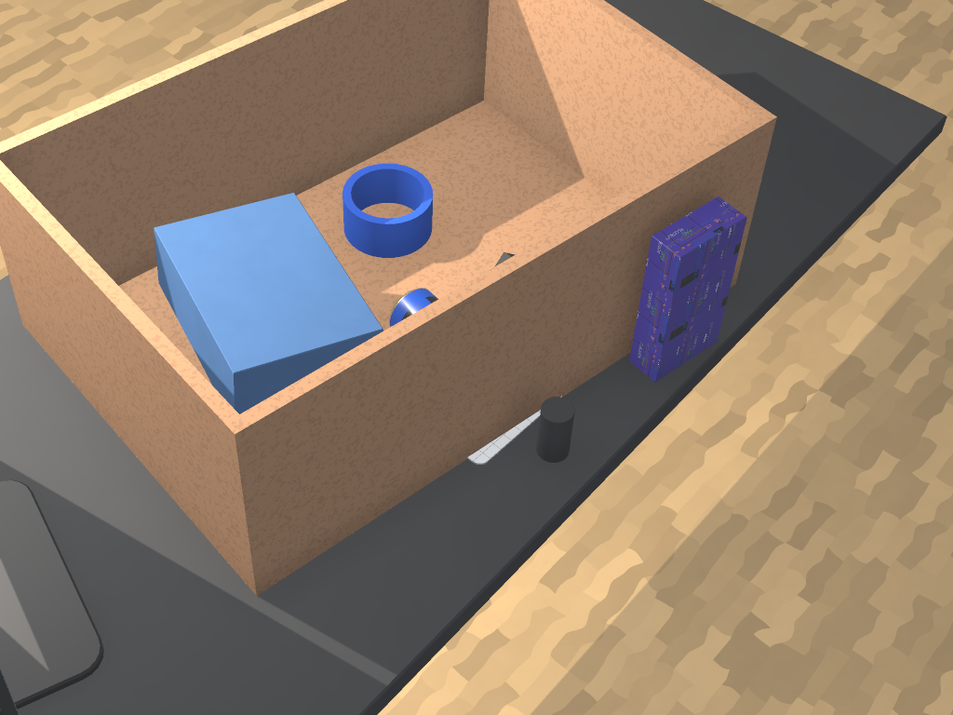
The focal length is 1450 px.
Give the depth of the cylinder located at (555, 429) relative to the camera. In metres, please.

Around 1.30 m.

Who's farther from the camera here, the point at (462, 713) or the box located at (260, 297)?

The point at (462, 713).

Say how far the cylinder located at (555, 429) is from the box located at (260, 297). In metres, please.

Around 0.29 m.

